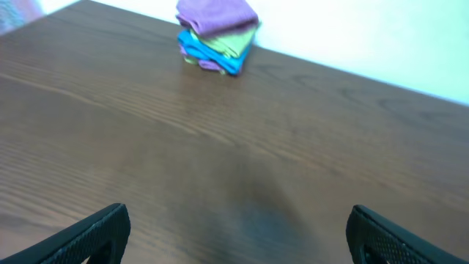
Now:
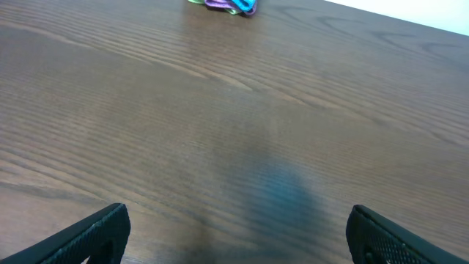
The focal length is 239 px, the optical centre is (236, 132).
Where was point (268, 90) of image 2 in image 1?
[248, 145]
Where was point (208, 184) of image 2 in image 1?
[198, 226]
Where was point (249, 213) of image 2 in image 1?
[229, 249]
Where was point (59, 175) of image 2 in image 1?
hidden
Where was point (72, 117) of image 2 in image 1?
[92, 170]
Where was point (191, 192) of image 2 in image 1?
[185, 233]
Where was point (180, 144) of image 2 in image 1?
[177, 193]
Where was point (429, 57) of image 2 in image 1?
[382, 113]
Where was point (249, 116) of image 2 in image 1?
[232, 169]
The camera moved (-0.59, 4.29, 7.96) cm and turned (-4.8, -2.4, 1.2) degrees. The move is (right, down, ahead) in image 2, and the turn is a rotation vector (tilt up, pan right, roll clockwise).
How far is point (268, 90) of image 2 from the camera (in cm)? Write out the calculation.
In image 1: (248, 145)
Lens distortion: small
Without the rotation = (248, 145) rotated by (4.8, 2.4, -1.2) degrees = (258, 125)
Disparity in y = 125 - 90 = 35 px
Pixels from centre = 125 - 132 = -7 px
Depth = (focal length * move down - pixels from centre * move ahead) / disparity = (239 * 4.29 - (-7) * 7.96) / 35 = (1025.31 - (-55.72)) / 35 = 1081.03 / 35 = 30.9 cm
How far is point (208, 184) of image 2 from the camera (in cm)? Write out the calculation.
In image 1: (198, 226)
Lens distortion: small
Without the rotation = (198, 226) rotated by (4.8, 2.4, -1.2) degrees = (211, 204)
Disparity in y = 204 - 184 = 20 px
Pixels from centre = 204 - 132 = 72 px
Depth = (focal length * move down - pixels from centre * move ahead) / disparity = (239 * 4.29 - 72 * 7.96) / 20 = (1025.31 - 573.12) / 20 = 452.19 / 20 = 22.6 cm
